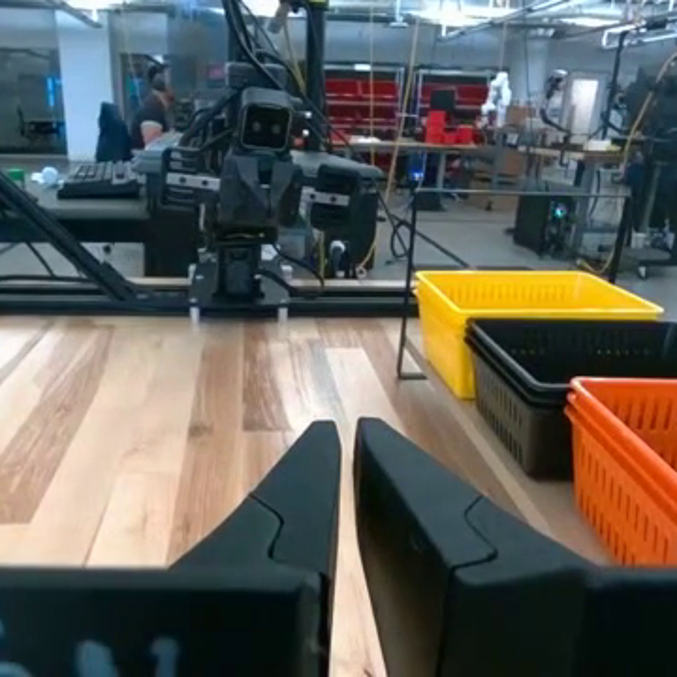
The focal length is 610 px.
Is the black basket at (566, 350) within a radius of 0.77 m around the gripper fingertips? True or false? true
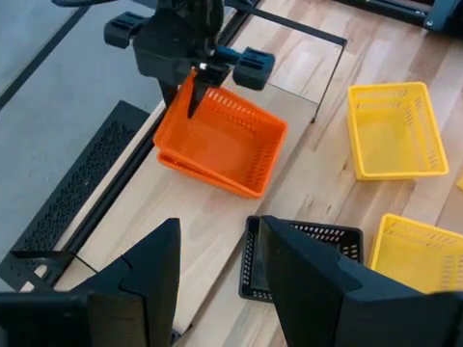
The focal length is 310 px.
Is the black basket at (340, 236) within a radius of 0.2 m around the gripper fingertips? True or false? false
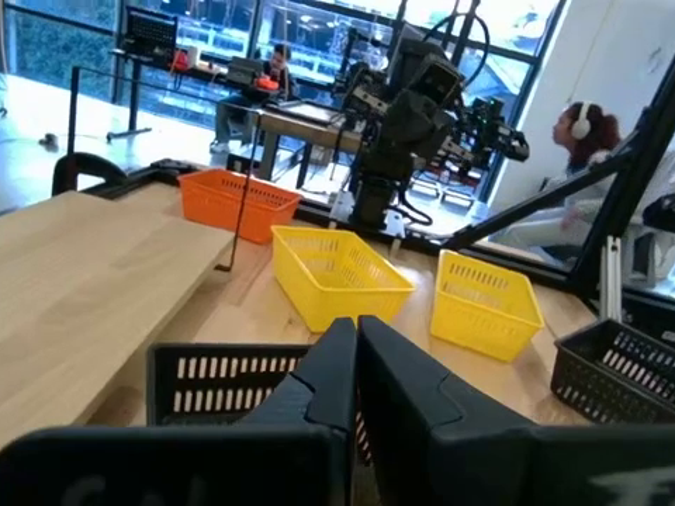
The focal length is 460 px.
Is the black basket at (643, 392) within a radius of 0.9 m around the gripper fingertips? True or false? true
